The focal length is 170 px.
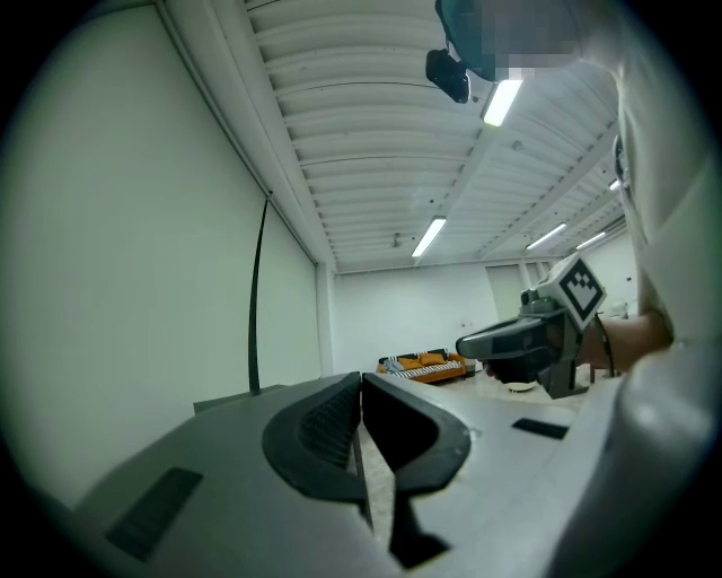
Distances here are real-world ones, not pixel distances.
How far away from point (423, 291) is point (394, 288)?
2.449ft

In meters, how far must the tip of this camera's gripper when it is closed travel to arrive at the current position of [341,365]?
3.691

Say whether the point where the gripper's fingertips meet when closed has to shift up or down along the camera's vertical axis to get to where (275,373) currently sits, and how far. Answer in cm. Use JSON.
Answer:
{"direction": "down", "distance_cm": 66.8}

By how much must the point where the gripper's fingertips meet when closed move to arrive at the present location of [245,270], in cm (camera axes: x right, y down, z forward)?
(-84.8, -19.3, 100.2)

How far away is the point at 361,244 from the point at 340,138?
83.62 inches

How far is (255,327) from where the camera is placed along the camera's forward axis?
1.132 metres

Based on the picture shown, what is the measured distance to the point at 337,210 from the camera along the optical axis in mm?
2292

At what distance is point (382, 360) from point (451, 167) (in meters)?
3.720

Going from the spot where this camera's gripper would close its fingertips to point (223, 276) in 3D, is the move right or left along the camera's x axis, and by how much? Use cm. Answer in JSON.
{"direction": "left", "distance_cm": 84.2}

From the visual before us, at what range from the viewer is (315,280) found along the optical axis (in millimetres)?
3093

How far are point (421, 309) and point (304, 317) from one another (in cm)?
283.7

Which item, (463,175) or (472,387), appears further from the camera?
(472,387)

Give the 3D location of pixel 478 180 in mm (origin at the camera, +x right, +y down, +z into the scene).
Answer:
(1583, -1459, 1771)

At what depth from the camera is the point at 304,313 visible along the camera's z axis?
2281mm

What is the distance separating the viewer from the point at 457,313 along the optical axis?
392.7 cm

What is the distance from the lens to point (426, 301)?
4025 millimetres

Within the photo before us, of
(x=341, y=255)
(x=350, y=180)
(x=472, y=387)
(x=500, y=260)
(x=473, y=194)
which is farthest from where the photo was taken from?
(x=500, y=260)

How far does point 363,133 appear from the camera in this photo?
124.9cm

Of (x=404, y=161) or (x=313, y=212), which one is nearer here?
(x=404, y=161)

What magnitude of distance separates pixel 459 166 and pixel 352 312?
341.6cm

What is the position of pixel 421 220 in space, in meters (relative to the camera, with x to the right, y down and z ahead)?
(1.045, -1.172, 2.702)

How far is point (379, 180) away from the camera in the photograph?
1.823 m

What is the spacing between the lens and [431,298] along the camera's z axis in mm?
4044

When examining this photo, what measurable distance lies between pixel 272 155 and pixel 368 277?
11.041 ft

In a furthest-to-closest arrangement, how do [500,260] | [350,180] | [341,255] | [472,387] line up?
[500,260]
[341,255]
[472,387]
[350,180]

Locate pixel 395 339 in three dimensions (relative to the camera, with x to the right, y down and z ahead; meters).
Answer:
(0.821, 1.161, 3.827)

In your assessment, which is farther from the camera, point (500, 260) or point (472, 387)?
point (500, 260)
